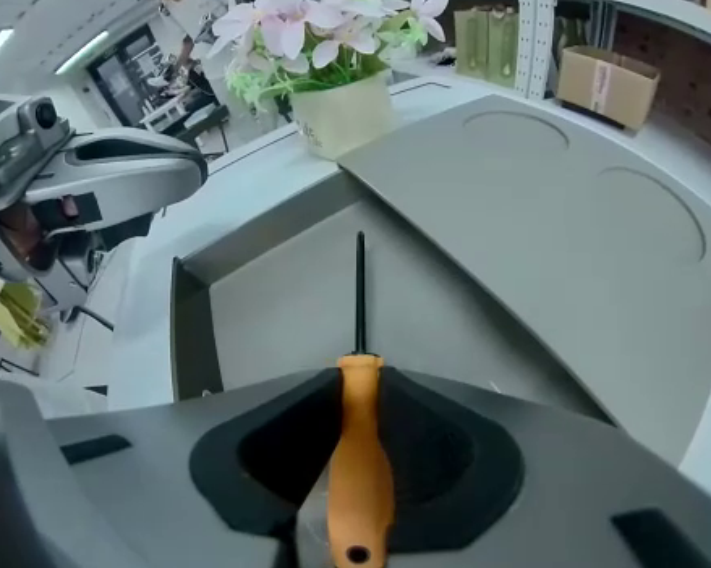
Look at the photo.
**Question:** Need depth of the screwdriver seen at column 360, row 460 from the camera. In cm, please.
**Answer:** 10.4

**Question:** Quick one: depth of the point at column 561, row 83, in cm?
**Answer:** 45.8

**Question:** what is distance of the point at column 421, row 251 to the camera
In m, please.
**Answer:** 0.153

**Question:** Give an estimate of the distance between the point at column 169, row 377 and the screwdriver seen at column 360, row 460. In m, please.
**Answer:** 0.144

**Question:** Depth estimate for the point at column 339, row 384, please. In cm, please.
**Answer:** 10.6

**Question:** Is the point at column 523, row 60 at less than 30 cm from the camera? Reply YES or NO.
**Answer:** NO

